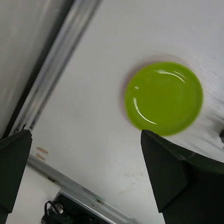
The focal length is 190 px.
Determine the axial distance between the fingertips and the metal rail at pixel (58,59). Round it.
27 cm in the pointing direction.
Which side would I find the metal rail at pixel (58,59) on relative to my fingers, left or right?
Hmm, left.
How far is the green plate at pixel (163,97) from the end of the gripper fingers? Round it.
The gap is 28 cm.
